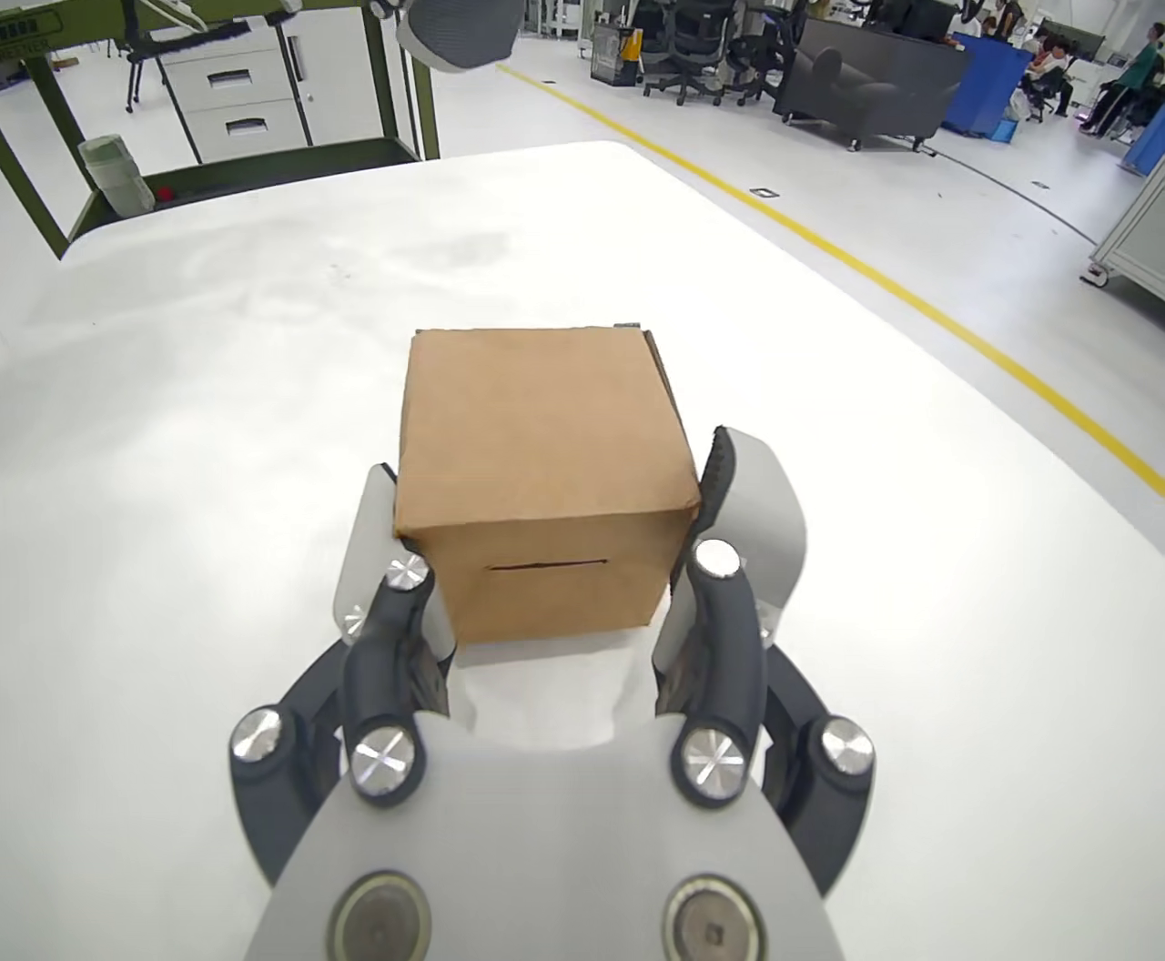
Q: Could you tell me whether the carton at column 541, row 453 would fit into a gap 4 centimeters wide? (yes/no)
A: no
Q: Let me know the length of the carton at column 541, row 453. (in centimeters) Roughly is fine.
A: The overall length of the carton at column 541, row 453 works out to 10 centimeters.
